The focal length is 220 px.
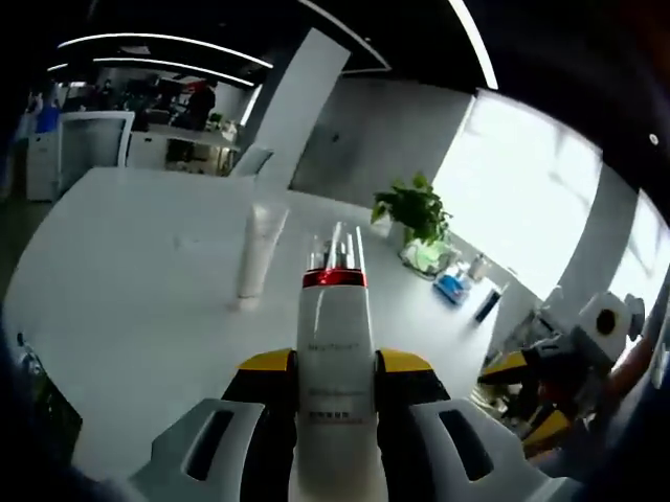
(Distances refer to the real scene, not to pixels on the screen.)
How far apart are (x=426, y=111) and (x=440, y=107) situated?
192mm

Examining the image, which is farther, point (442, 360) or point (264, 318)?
point (442, 360)

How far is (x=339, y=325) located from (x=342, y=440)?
0.055m

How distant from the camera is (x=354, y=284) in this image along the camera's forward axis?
0.112 metres

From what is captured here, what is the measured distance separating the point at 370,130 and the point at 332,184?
980 millimetres

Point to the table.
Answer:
[136, 282]

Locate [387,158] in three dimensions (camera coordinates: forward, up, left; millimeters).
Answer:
(2610, 1173, -619)

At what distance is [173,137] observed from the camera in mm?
1494

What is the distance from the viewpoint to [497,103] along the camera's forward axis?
164.5 centimetres

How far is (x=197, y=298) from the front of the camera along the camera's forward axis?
1.004 ft

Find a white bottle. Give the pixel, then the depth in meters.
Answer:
(333, 345), 0.093 meters

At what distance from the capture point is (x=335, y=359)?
0.295 feet

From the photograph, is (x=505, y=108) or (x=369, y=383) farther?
(x=505, y=108)

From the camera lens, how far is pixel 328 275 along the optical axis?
0.376ft

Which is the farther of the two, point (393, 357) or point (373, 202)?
point (373, 202)

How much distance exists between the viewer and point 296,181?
11.995ft

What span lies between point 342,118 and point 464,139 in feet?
6.198

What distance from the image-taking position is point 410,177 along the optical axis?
243.4 centimetres

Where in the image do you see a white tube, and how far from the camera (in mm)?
(259, 251), 293 mm

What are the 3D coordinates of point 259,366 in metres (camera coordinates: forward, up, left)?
(0.085, -0.052, 0.036)
